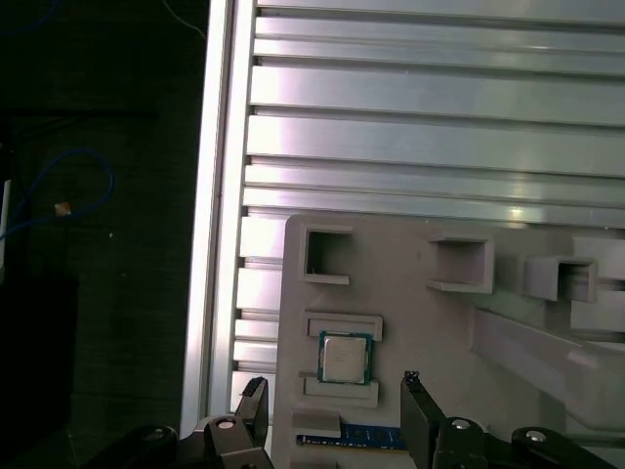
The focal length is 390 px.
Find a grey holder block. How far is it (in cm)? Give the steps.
Position in the image: (315, 321)
Opposite edges: (304, 323), (382, 329)
Size in pixels = sqrt((382 - 304)^2 + (329 - 323)^2) = 78 px
True size: about 5.7 cm
Distance = focal length * true size / size in pixels = 390 * 5.7 / 78 = 28.5 cm
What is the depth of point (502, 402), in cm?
28.7
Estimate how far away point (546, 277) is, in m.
0.257
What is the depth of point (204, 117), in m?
0.305
